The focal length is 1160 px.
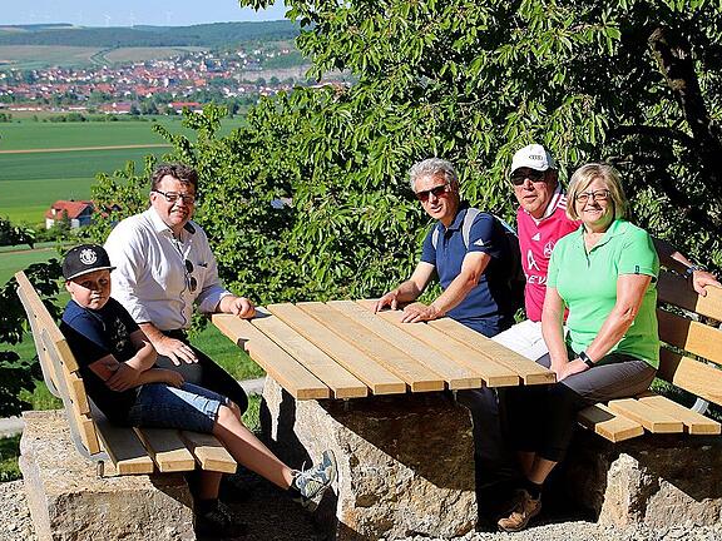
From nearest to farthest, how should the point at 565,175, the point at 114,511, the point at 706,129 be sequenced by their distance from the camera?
the point at 114,511
the point at 565,175
the point at 706,129

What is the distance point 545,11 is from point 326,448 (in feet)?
13.5

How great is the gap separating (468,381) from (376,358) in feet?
1.63

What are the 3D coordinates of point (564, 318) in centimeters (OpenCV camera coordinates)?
(95, 23, 548)

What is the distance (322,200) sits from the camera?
9784 millimetres

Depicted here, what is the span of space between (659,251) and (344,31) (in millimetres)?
4290

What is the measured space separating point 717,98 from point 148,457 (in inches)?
389

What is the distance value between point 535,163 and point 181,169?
161 centimetres

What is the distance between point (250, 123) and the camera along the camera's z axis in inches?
742

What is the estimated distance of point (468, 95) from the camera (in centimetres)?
876

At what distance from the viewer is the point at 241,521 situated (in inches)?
195

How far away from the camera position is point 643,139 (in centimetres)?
1013

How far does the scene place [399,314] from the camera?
18.5 feet

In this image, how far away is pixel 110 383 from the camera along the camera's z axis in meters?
4.45

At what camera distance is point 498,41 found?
825 cm

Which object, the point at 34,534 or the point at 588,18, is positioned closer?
the point at 34,534

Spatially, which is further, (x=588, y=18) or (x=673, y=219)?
(x=673, y=219)

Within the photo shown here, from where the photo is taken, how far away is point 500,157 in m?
7.69

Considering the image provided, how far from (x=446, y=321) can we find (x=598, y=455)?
0.98 meters

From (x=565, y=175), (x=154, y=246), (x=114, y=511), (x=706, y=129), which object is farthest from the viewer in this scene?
(x=706, y=129)

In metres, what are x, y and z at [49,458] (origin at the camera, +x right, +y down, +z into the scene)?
(-1.22, 0.74, 4.53)

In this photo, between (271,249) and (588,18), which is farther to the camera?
(271,249)

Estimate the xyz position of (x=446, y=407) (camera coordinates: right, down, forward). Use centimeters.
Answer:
(34, 55, 464)
